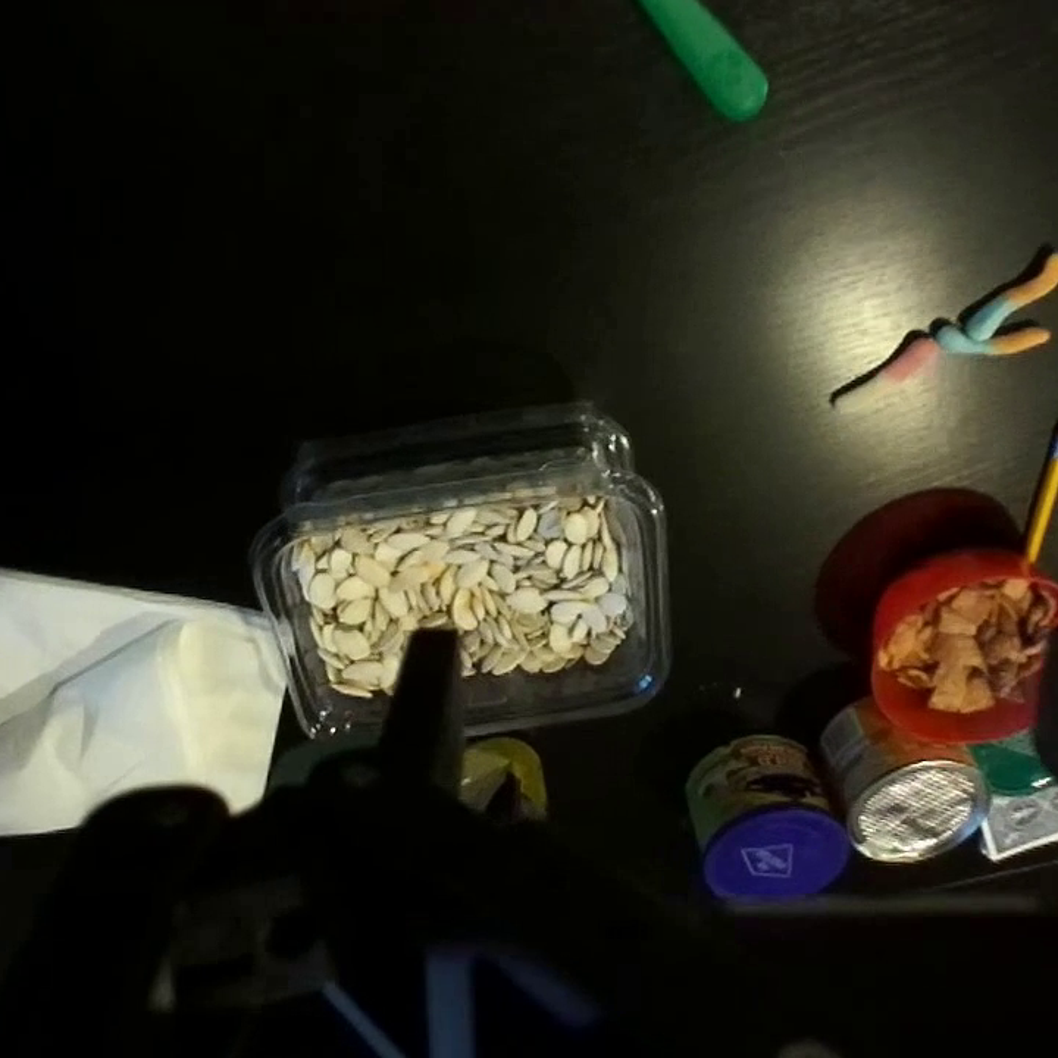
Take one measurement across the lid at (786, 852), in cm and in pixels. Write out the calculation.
Physical size ≈ 8.6 cm
Edges: (706, 852), (850, 852)
Apparent size = 850 - 706 = 144 px
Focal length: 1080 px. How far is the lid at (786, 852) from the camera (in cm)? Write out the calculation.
Depth = focal length * physical size / apparent size = 1080 * 8.6 / 144 = 64.5 cm
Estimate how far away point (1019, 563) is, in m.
0.571
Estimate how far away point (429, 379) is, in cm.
50.1
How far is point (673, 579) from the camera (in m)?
0.583
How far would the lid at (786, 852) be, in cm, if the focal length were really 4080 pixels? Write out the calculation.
Depth = focal length * physical size / apparent size = 4080 * 8.6 / 144 = 243.7 cm
